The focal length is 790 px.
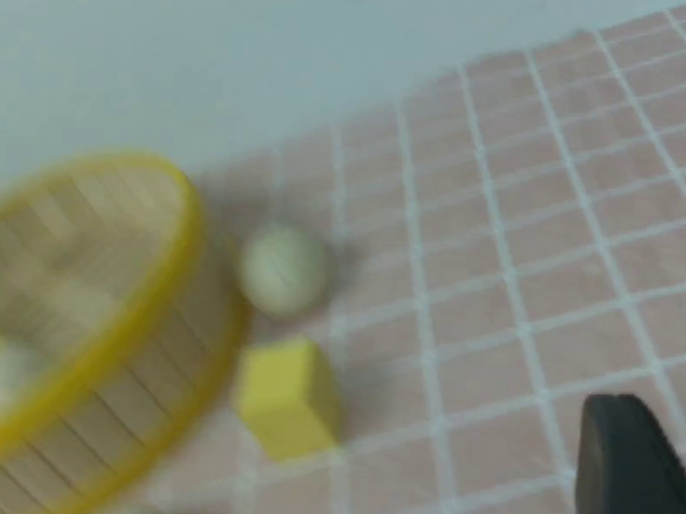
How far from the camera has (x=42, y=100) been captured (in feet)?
1.836

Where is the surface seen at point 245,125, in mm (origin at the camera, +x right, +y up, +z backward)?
(-73, 98, -591)

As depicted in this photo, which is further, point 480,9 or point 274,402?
point 480,9

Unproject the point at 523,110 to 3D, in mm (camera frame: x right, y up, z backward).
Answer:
(118, 96, -511)

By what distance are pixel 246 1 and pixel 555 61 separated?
8.50 inches

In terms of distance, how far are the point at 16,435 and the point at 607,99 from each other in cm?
37.3

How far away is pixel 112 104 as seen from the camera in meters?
0.568

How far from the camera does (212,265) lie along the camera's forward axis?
0.420 meters

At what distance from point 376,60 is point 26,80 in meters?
0.241

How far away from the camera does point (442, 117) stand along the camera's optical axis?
54.8 centimetres

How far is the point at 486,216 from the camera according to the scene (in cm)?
44.1

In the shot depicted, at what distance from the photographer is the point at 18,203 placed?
47.7 cm

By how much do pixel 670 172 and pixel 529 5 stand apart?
20.3cm

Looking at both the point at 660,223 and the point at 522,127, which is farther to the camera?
the point at 522,127

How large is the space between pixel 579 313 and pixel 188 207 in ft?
0.664

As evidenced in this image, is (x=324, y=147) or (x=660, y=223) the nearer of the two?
(x=660, y=223)

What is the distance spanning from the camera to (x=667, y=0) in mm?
539

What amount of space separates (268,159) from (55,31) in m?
0.170

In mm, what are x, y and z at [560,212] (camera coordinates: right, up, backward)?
(116, 24, -417)

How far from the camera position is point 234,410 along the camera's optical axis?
406mm

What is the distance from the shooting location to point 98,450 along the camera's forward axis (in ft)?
1.173
